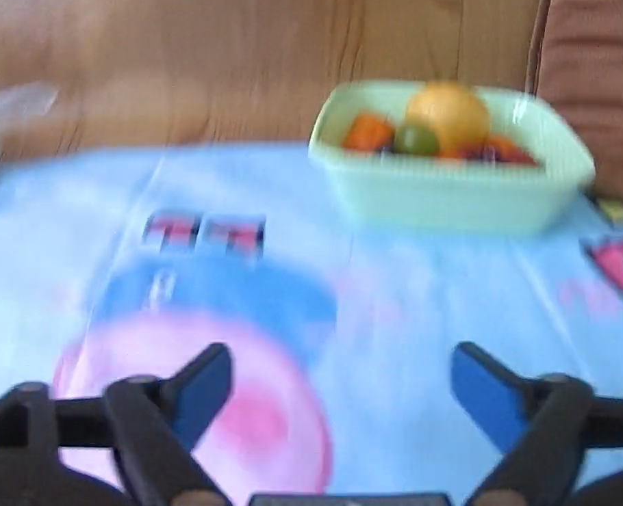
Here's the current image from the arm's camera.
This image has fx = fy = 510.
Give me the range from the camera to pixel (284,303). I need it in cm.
about 25.5 cm
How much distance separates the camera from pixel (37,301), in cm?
about 25.7 cm
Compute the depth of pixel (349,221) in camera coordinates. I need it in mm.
about 311 mm
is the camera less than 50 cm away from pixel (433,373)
yes
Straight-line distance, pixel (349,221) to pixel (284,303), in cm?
about 8.0 cm
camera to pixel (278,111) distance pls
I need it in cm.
about 44.0 cm
